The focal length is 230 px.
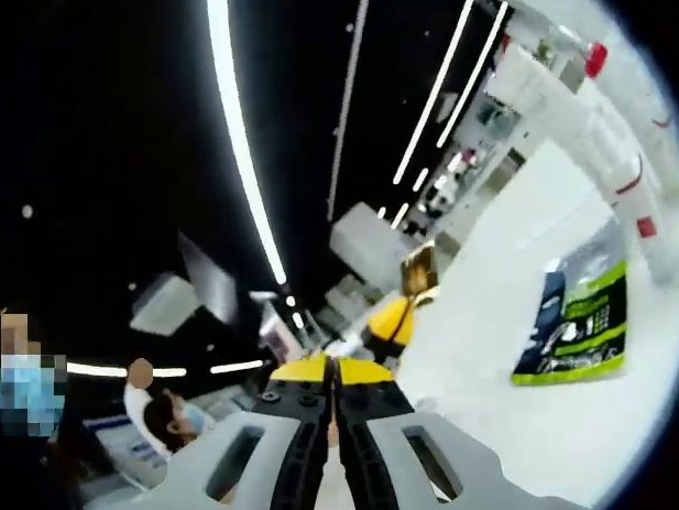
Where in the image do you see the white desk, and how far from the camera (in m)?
(503, 364), 0.184 m

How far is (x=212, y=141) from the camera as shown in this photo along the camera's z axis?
1884 mm

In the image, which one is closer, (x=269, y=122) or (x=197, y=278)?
(x=197, y=278)

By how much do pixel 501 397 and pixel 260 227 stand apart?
314.3cm

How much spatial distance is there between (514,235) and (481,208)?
2.327m

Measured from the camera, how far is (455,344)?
330 millimetres

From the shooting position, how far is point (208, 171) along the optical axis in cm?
211.5

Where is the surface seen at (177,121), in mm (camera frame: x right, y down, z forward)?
(-1431, -1187, 1446)

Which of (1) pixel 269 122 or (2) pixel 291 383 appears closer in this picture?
(2) pixel 291 383

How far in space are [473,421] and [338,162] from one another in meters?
3.735

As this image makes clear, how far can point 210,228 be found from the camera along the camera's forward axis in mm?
2715

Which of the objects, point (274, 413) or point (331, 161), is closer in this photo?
point (274, 413)

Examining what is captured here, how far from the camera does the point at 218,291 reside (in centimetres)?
90.5

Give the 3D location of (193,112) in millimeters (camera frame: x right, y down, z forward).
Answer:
(-1307, -1278, 1497)

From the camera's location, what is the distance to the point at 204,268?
2.799 ft

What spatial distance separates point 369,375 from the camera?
9.0cm

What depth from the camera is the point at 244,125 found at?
166.6 centimetres

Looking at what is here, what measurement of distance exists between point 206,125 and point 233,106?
50.4 cm
